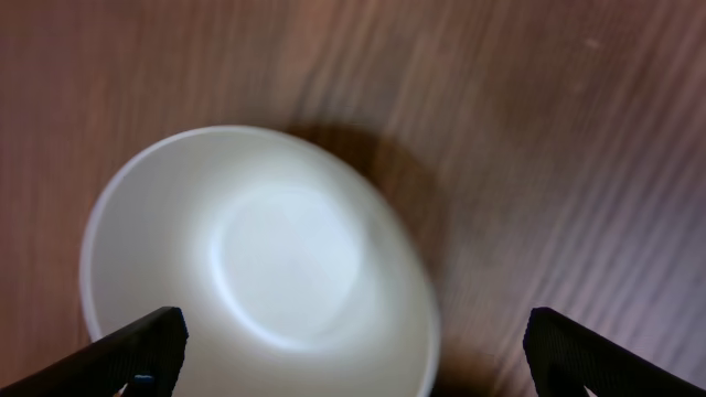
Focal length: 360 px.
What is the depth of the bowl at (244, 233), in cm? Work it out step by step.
True size ~ 18.6 cm
Opposite edges: (81, 261), (419, 261)
Size in pixels = 419 - 81 = 338 px
Distance from the camera = focal length * true size / size in pixels = 360 * 18.6 / 338 = 19.8 cm
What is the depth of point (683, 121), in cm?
16.2
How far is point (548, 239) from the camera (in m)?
0.184
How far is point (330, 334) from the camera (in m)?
0.221
